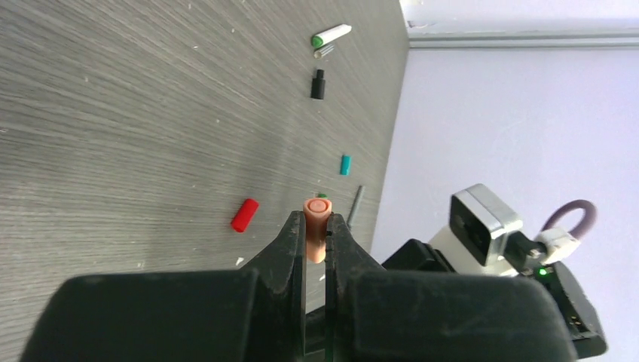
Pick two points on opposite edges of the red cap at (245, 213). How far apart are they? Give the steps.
True size ~ 3.3 cm
Edge pixels: (235, 231), (254, 199)
Size in pixels = sqrt((254 - 235)**2 + (231 - 199)**2) = 37 px
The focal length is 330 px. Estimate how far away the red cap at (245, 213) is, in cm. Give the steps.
Depth = focal length * true size / size in pixels = 330 * 3.3 / 37 = 29.4 cm
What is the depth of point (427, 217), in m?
0.755
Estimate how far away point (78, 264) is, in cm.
17.1
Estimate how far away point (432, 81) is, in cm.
80.1
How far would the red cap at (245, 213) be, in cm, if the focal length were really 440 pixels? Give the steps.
Depth = focal length * true size / size in pixels = 440 * 3.3 / 37 = 39.2 cm
